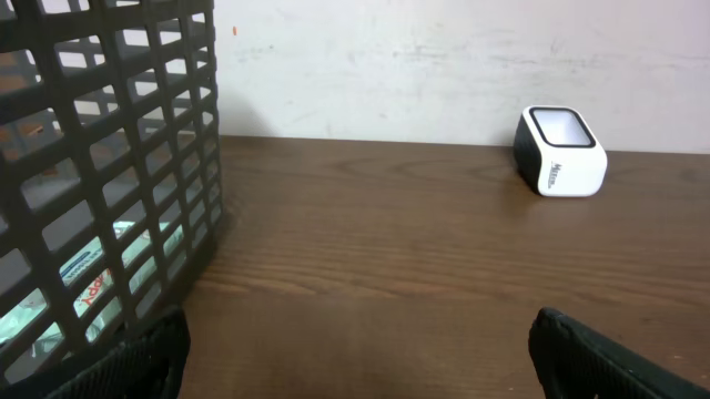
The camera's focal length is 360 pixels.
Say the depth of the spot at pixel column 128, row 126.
198mm

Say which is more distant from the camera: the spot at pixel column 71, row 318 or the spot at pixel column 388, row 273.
the spot at pixel column 388, row 273

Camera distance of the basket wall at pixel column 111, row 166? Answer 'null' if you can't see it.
190mm

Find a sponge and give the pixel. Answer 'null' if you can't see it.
null

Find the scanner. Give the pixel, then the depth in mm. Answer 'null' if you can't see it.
column 560, row 150, 449mm

